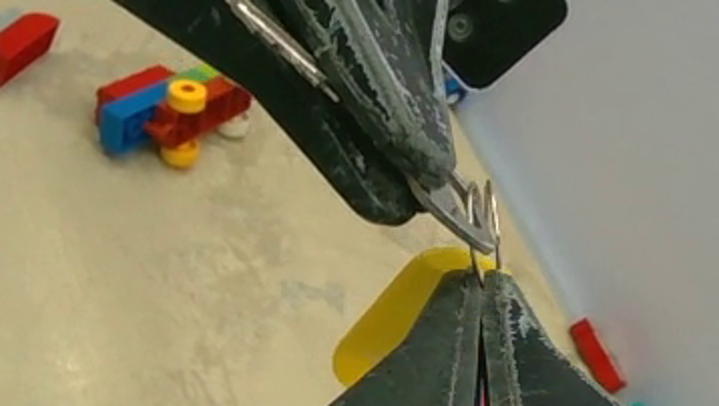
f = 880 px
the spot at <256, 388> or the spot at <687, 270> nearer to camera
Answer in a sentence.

For the spot at <256, 388> versus the spot at <687, 270>, closer to the camera is the spot at <256, 388>.

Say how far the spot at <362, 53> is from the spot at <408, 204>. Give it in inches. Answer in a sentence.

Taking depth into account, the spot at <362, 53> and the spot at <408, 204> are 0.9 inches apart.

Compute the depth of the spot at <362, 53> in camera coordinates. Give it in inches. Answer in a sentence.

Measured from the camera, the spot at <362, 53> is 5.0 inches away.

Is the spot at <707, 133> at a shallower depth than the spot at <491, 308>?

no

